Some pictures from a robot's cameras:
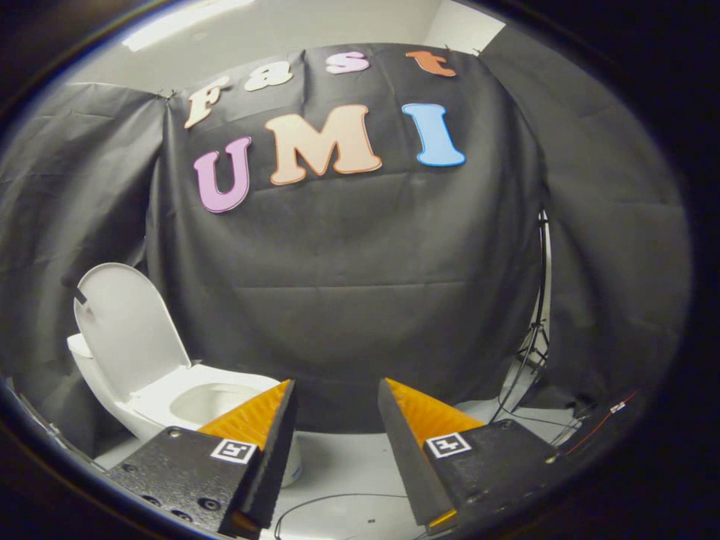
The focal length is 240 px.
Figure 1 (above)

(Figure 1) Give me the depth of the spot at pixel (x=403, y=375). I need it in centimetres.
77.6 centimeters

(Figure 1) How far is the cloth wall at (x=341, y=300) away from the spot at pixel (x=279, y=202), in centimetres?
42.3 centimeters

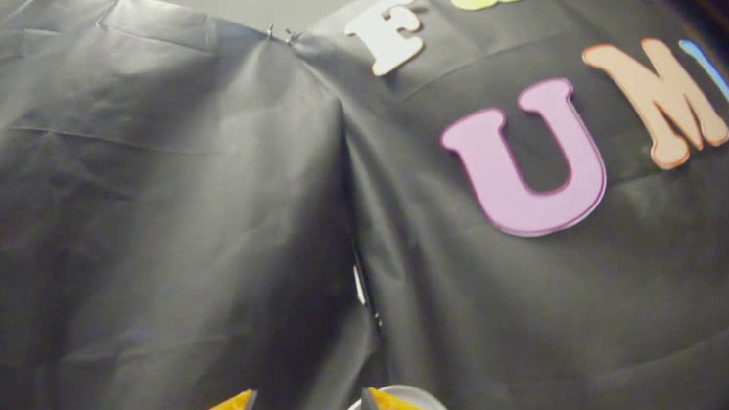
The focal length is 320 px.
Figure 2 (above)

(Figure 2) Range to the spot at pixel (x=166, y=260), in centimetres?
38.1 centimeters

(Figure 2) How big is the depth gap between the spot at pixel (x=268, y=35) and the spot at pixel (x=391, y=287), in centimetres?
57.5 centimeters

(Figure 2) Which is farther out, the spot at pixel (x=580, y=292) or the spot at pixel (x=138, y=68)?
the spot at pixel (x=138, y=68)

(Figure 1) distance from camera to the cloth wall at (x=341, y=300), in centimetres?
75.3 centimeters

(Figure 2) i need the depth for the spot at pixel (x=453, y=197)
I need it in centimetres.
67.9 centimeters

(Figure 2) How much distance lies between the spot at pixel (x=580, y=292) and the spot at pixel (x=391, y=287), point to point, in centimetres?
38.8 centimeters

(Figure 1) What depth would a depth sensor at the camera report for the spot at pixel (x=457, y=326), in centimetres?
74.4 centimeters

